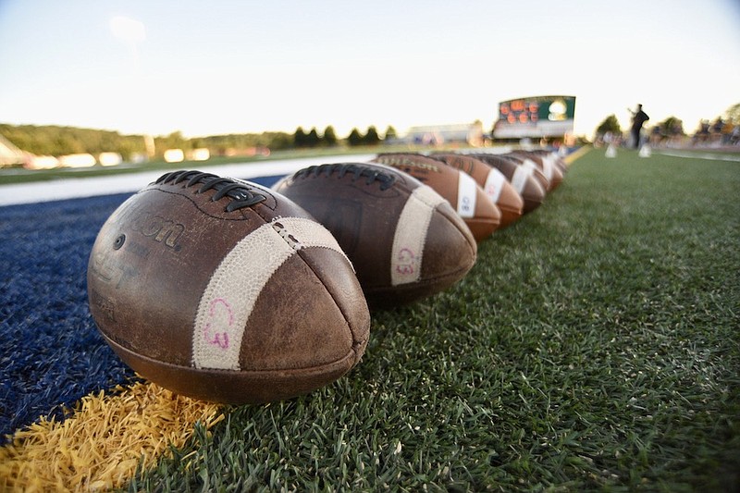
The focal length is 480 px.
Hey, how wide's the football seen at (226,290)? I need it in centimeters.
~16.2 cm
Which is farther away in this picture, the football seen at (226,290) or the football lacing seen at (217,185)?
The football lacing
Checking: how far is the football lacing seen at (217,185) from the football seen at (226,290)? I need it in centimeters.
~10.2 cm
